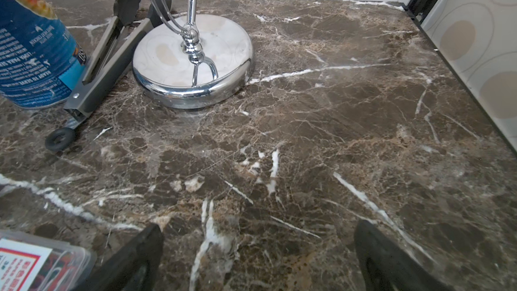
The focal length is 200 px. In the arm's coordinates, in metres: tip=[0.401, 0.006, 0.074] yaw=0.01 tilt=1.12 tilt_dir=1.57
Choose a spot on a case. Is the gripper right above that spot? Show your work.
Case: at (29, 263)
Where the gripper would land: (257, 249)
Error right in the image ≈ -0.138 m
Error up in the image ≈ -0.011 m
Image right, in the arm's axes = (cos(yaw), sin(yaw)) = (cos(0.01), sin(0.01)) = (1.000, 0.010)
Image up, in the arm's axes = (-sin(yaw), cos(yaw)) = (-0.010, 1.000)
Move = error right · image right + error up · image up = -0.138 · (1.000, 0.010) + (-0.011) · (-0.010, 1.000) = (-0.138, -0.012) m
Target = tip + move = (0.401, 0.006) + (-0.138, -0.012) = (0.263, -0.006) m
Length of the move = √((-0.138)² + (-0.012)²) = 0.139 m
Lined up (within 0.02 m)? 0.139 ≥ 0.02, so no
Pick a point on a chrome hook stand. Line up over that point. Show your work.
Chrome hook stand: at (193, 58)
Where the gripper would land: (257, 249)
Error right in the image ≈ -0.076 m
Error up in the image ≈ 0.173 m
Image right, in the arm's axes = (cos(yaw), sin(yaw)) = (cos(0.01), sin(0.01)) = (1.000, 0.010)
Image up, in the arm's axes = (-sin(yaw), cos(yaw)) = (-0.010, 1.000)
Move = error right · image right + error up · image up = -0.076 · (1.000, 0.010) + 0.173 · (-0.010, 1.000) = (-0.078, 0.172) m
Target = tip + move = (0.401, 0.006) + (-0.078, 0.172) = (0.323, 0.178) m
Length of the move = √((-0.078)² + 0.172²) = 0.189 m
Lined up already (within 0.02 m)? 0.189 ≥ 0.02, so no
